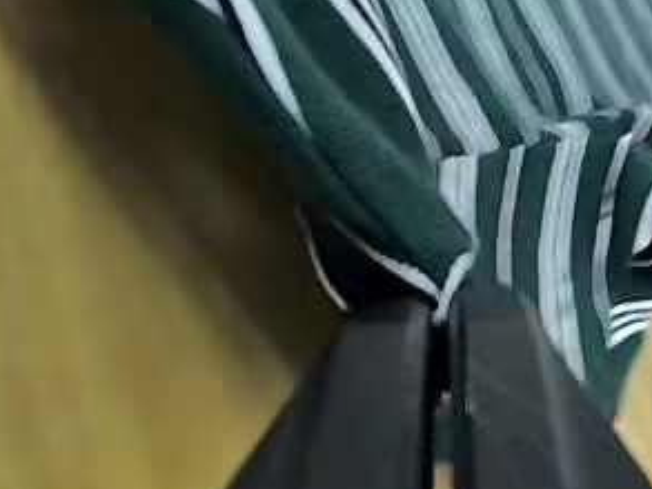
depth of the spot at pixel (x=370, y=367) ... 72 mm
range to the spot at pixel (x=633, y=130) ... 245 mm
the spot at pixel (x=532, y=414) or the spot at pixel (x=483, y=78) in front ... the spot at pixel (x=532, y=414)
the spot at pixel (x=526, y=336) → the spot at pixel (x=357, y=332) length ... 19 mm
